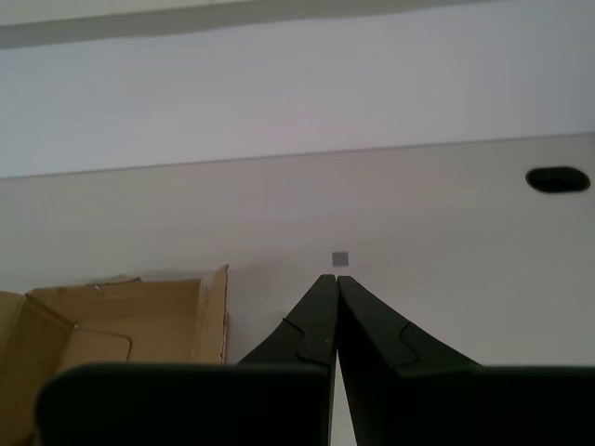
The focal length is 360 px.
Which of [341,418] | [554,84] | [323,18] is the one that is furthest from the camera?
[554,84]

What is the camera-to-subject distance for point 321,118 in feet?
2.023

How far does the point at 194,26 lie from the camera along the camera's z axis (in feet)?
1.616

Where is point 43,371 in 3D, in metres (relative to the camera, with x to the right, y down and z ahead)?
(-0.336, 0.183, 0.455)

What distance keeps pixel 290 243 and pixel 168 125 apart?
29.8 cm

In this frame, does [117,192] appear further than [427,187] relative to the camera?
Yes

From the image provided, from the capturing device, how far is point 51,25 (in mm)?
488

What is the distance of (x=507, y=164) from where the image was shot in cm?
62.2

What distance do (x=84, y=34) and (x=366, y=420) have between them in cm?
61.8

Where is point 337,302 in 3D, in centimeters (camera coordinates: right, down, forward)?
(0.7, 1.8, 8.6)

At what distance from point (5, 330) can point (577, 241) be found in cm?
75.7

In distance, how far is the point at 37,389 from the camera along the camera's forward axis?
44.4 centimetres

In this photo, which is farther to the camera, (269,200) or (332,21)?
(269,200)

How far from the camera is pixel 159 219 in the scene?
0.624 m

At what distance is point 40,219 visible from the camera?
64.9 cm

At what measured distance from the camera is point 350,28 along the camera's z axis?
50.0cm

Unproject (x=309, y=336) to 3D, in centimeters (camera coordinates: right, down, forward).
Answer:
(0.1, 2.0, 6.7)

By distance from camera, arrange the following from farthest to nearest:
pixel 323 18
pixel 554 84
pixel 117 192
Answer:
pixel 117 192 → pixel 554 84 → pixel 323 18

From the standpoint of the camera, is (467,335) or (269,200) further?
(269,200)

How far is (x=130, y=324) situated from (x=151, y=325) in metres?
0.031

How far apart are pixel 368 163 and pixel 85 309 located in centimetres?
50.4

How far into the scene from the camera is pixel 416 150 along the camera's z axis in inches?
26.11

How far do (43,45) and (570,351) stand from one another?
815mm
